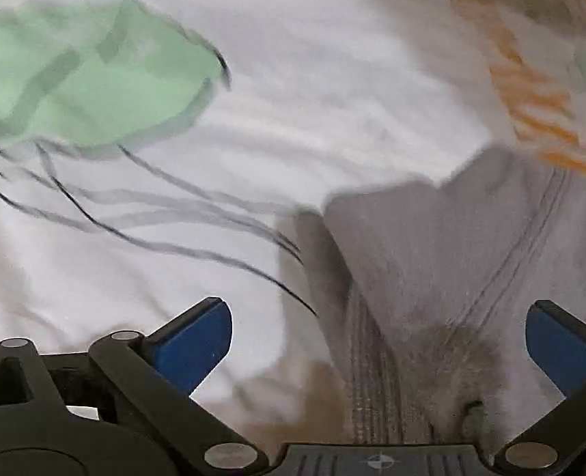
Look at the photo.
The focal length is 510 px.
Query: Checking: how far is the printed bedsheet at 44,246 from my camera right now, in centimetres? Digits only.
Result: 21.8
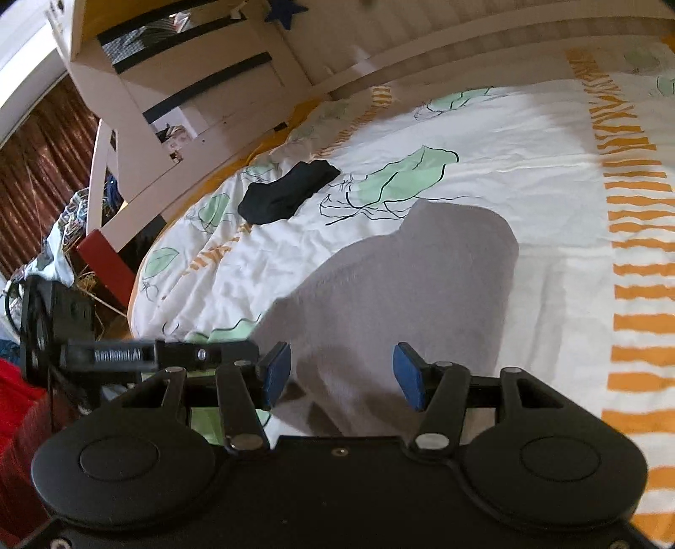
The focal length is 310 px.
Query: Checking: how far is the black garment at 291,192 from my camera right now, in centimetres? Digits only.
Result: 69.8
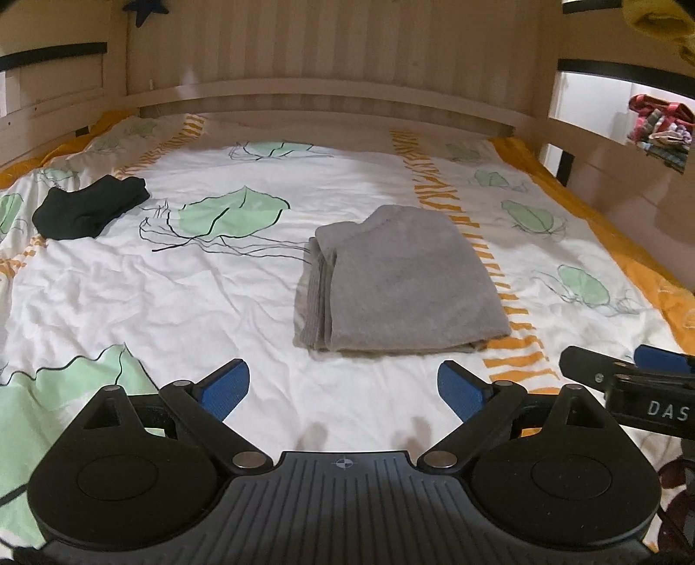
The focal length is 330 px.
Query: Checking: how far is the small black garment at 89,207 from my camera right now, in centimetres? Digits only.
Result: 46.6
